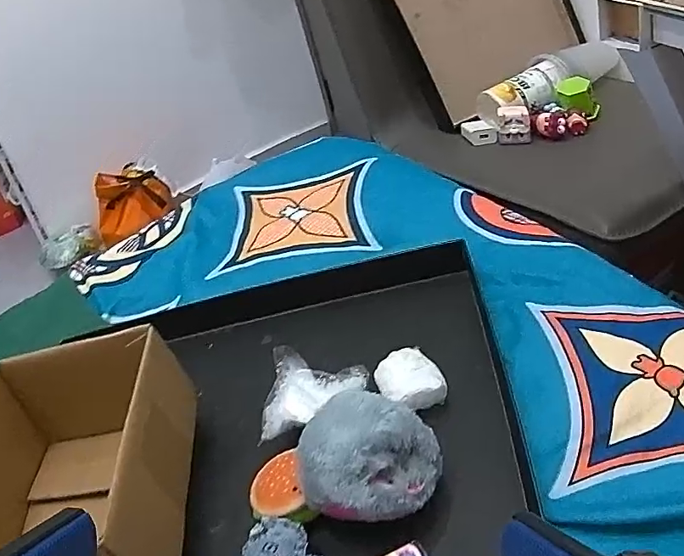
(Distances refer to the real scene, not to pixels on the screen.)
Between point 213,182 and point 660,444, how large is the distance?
135.5 centimetres

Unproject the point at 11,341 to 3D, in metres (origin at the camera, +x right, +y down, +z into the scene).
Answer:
(-0.380, 0.065, 0.657)

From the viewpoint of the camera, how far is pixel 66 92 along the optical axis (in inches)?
57.39

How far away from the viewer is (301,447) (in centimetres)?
34.9

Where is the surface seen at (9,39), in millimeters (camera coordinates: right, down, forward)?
(-793, -613, 1324)

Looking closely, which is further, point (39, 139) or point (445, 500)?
point (39, 139)

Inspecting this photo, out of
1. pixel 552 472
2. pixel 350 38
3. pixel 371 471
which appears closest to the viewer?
pixel 371 471

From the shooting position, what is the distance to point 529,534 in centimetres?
10.7

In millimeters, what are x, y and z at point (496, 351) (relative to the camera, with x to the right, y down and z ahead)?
(106, 49, 423)

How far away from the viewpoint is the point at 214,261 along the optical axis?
0.675m

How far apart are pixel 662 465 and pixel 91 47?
1545mm

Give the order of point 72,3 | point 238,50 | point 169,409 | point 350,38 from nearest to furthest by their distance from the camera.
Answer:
point 169,409 < point 350,38 < point 72,3 < point 238,50

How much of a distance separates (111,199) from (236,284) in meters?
0.989

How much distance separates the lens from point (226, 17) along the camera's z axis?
1.609 m

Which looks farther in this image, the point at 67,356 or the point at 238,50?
the point at 238,50

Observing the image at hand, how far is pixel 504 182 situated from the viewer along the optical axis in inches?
28.25

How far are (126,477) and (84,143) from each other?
1.399 metres

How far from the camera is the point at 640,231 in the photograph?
1.928 feet

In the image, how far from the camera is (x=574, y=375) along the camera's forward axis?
1.387 feet

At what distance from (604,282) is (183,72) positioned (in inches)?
55.03

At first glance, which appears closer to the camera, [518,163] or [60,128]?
[518,163]

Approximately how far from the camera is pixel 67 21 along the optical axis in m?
1.386

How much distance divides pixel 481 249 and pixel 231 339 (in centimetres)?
23.9
